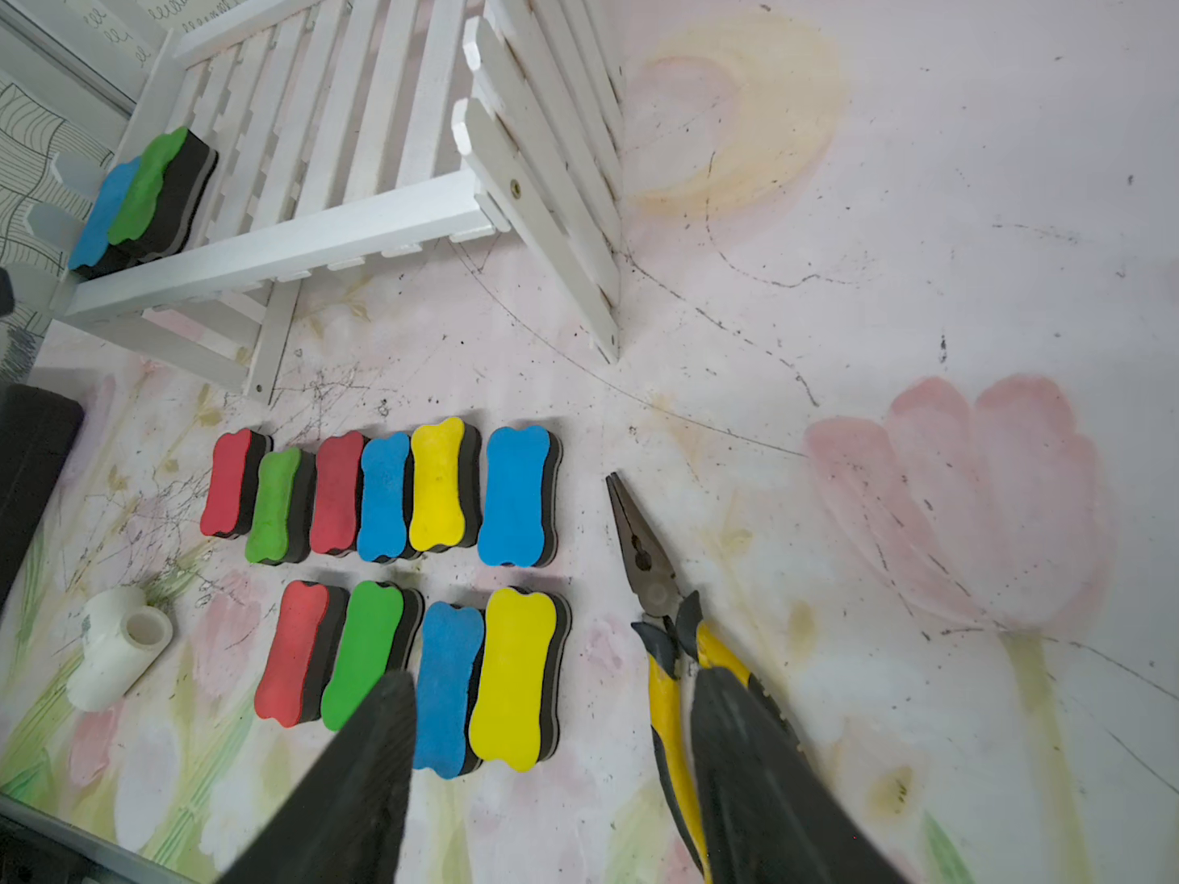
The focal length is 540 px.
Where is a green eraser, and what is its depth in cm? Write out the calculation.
Position in the image: (138, 206)
Edges: (122, 242), (171, 131)
Size in the image = √((171 − 122)² + (242 − 131)²) = 121 px
Real size ≈ 6.7 cm
Depth = focal length × real size / size in the image = 540 × 6.7 / 121 = 29.9 cm
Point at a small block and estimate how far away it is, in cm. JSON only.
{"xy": [240, 448], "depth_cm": 39.4}
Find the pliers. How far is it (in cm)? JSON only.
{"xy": [676, 630], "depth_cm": 24.2}
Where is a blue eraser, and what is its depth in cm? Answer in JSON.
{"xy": [455, 627], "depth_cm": 28.0}
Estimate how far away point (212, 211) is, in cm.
30.3
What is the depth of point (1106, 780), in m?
0.184
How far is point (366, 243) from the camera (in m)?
0.220
